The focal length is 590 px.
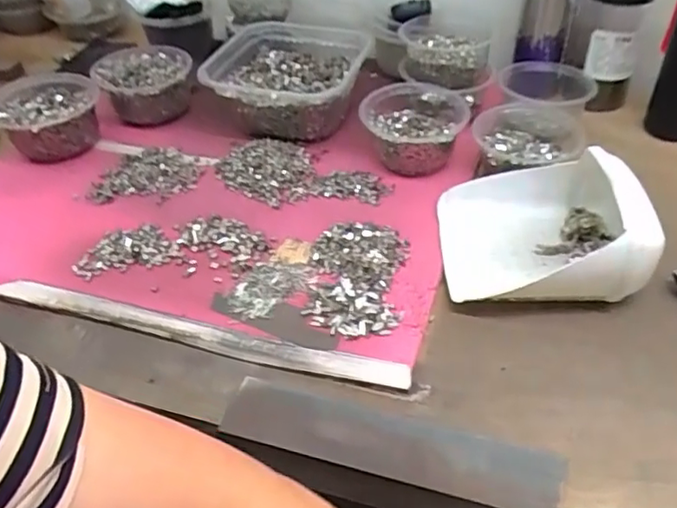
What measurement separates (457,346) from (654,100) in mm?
437

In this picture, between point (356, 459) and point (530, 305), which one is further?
point (530, 305)

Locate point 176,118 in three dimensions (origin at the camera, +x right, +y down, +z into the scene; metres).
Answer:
(-0.191, -0.162, 0.729)

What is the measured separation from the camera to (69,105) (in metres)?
0.74

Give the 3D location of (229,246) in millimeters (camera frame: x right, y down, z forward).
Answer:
(-102, -7, 573)

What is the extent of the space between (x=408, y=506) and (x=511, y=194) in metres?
0.31

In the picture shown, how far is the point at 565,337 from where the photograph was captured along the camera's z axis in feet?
1.60

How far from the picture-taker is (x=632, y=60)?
689 mm

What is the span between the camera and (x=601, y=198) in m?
0.55

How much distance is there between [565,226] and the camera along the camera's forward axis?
0.56m

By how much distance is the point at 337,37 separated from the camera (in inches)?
31.96

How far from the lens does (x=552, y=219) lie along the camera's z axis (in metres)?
0.56

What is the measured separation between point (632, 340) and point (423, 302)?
0.18 m

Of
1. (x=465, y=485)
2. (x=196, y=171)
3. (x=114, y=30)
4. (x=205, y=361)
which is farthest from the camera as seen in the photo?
(x=114, y=30)

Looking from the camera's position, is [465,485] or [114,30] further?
[114,30]

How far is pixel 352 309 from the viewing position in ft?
1.64

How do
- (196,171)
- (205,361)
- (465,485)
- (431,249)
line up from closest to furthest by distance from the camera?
(465,485)
(205,361)
(431,249)
(196,171)

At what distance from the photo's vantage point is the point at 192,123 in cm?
74.5

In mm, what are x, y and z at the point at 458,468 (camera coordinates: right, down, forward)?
(85, 151, 409)

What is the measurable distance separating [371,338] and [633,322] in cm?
22.9

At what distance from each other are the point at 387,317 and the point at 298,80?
391 mm

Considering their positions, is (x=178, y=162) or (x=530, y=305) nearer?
(x=530, y=305)

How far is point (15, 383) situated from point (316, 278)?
0.992 ft
